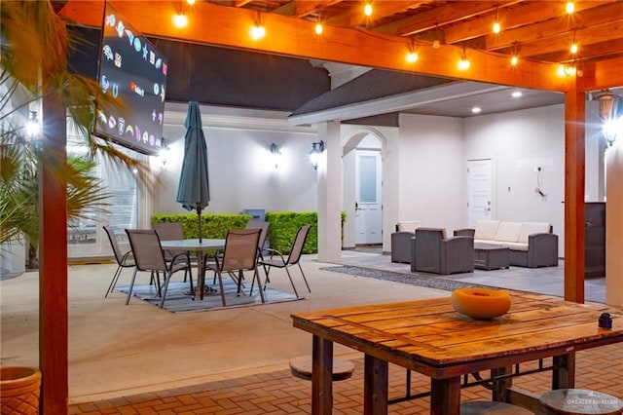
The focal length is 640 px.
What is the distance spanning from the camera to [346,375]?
3525 mm

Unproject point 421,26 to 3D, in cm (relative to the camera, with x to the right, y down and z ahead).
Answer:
(89, -147, 520)

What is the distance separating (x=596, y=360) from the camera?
15.9ft

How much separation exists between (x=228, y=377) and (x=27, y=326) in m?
2.76

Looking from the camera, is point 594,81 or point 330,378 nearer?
point 330,378

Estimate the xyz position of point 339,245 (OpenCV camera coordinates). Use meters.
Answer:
(0.54, 0.72, 12.38)

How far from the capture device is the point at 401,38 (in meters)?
5.46

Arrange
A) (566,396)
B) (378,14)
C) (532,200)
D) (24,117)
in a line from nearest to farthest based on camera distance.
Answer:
(566,396) → (24,117) → (378,14) → (532,200)

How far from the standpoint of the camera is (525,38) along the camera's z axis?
18.2 ft

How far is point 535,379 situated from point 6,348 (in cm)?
410

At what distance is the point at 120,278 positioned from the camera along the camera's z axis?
9.89 m

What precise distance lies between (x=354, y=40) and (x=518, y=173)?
890 cm

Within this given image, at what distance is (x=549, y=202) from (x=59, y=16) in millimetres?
10751

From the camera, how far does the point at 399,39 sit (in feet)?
17.9

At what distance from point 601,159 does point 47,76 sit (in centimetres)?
1084

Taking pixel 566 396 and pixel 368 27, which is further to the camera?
pixel 368 27

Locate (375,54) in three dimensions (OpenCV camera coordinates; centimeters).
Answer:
(53, -128, 533)

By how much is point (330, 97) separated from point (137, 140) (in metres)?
8.75

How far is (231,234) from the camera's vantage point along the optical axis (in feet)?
22.7

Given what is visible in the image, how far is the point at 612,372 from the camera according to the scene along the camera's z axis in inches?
177

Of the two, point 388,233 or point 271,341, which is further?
point 388,233

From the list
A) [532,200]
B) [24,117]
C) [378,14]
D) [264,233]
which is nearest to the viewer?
[24,117]

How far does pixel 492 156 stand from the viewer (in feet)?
45.3
